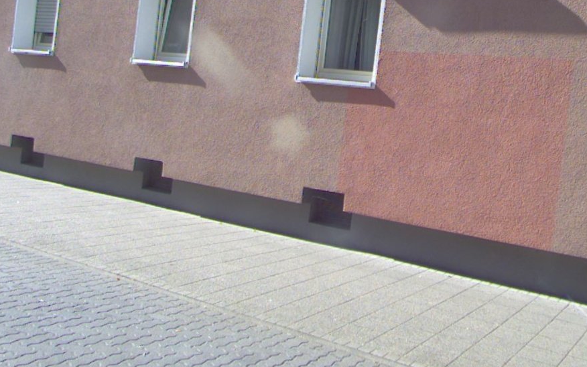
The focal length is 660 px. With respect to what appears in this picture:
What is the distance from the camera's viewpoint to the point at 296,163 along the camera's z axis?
25.9 ft

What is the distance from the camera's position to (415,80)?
23.0ft

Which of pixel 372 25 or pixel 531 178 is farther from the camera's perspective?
pixel 372 25

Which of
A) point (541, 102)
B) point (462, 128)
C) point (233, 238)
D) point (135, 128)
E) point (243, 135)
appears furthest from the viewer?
point (135, 128)

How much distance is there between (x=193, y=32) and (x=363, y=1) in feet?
7.55

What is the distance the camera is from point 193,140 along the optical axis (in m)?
8.85

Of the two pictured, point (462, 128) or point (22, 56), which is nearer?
point (462, 128)

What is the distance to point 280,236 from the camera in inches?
322

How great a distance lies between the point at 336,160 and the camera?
24.9 ft

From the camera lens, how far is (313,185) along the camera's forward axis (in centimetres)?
775

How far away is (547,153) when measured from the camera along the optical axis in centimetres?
618

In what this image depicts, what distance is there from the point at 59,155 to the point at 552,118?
7.34 m

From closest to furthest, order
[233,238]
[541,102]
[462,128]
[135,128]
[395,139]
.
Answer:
[541,102] → [462,128] → [395,139] → [233,238] → [135,128]

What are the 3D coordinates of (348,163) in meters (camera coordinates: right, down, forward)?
(0.63, -0.22, 7.51)

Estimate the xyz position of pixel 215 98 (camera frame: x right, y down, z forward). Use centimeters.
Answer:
(-99, -107, 864)

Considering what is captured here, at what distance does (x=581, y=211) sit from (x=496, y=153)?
38.8 inches

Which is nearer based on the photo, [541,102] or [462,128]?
[541,102]

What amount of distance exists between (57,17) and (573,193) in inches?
318

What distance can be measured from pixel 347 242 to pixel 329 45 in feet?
7.87

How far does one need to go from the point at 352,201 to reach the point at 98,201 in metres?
3.82

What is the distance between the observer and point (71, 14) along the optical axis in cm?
1028

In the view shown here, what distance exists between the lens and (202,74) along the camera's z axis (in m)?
8.76

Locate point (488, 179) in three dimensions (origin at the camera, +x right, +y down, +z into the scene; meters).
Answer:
(1.98, -0.04, 6.54)
